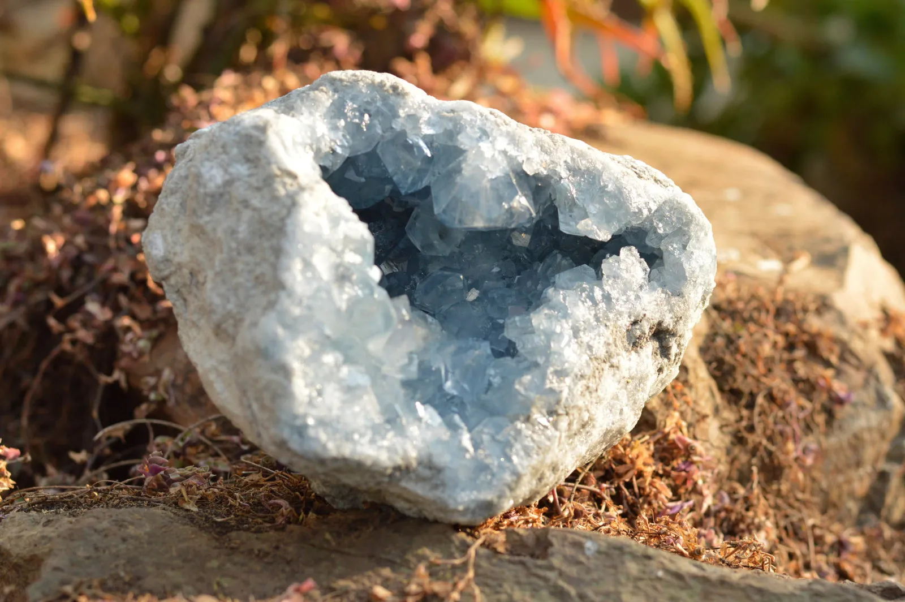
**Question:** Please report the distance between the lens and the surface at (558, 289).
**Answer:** about 30.7 cm

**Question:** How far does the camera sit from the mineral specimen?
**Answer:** about 31.2 cm

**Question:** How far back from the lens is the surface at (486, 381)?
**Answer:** about 29.8 cm

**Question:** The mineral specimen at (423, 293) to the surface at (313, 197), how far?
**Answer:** about 4.1 cm

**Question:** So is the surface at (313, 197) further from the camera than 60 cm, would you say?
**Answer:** nope

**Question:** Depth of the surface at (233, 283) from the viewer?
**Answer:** about 28.4 cm

